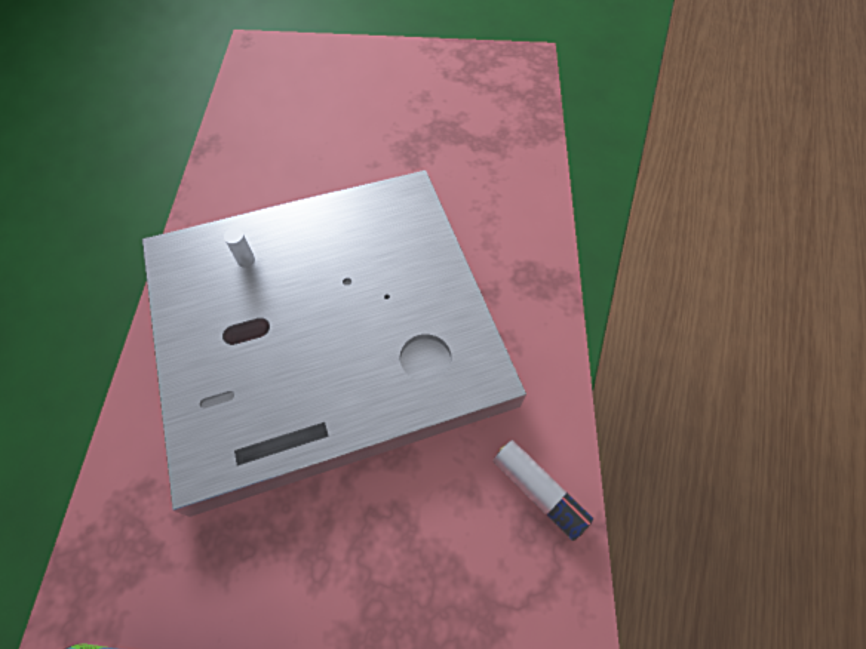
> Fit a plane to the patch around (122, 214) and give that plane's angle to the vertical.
90 deg
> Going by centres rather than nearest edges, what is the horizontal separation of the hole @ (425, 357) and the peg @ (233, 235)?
0.15 m
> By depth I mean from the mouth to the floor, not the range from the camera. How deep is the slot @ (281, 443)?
0.02 m
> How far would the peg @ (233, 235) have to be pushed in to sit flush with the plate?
0.03 m
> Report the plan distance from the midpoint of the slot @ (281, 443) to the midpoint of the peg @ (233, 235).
0.14 m
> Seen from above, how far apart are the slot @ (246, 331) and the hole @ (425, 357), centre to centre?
0.12 m
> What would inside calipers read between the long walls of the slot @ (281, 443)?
0.01 m
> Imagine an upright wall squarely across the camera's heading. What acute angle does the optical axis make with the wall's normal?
62 deg
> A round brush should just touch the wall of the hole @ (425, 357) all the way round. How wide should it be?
0.03 m
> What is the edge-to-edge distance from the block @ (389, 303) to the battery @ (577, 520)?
0.02 m
